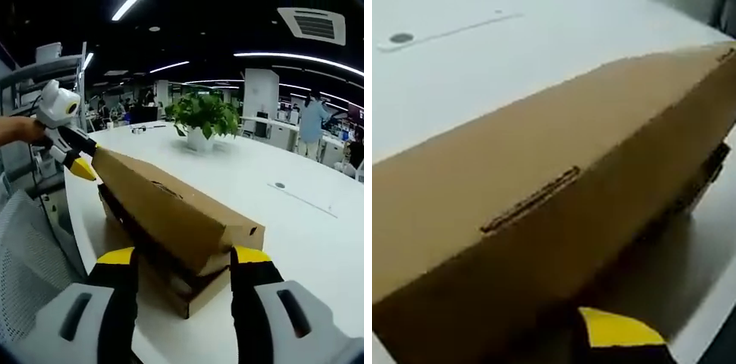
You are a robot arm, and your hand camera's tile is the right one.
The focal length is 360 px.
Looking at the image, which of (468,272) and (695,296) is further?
(695,296)

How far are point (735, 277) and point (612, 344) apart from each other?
272 mm

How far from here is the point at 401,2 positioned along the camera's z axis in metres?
0.655

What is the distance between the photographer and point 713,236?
0.341 meters

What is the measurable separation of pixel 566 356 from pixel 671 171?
0.523 feet

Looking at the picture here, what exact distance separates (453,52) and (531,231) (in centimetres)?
47.9

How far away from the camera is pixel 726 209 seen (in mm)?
370

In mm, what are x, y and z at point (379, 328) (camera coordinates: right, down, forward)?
(-45, 42, 85)

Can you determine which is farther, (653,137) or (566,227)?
(653,137)

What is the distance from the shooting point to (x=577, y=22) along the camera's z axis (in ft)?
2.164

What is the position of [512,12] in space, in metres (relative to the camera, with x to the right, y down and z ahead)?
(-0.071, -0.336, 0.660)

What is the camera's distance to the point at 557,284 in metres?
0.123

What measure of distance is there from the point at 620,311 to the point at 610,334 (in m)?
0.187

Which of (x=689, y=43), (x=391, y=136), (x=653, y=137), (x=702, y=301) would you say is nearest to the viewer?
(x=653, y=137)

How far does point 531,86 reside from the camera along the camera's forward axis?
0.473m

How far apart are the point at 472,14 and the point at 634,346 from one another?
0.675 meters

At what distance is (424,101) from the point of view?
0.415 m

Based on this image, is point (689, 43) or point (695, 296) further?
point (689, 43)

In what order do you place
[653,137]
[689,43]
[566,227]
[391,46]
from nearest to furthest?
1. [566,227]
2. [653,137]
3. [391,46]
4. [689,43]

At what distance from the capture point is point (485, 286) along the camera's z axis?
0.104 m

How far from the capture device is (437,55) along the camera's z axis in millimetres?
502

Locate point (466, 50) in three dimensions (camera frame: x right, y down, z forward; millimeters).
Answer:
(-131, -205, 523)

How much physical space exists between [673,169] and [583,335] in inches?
3.52
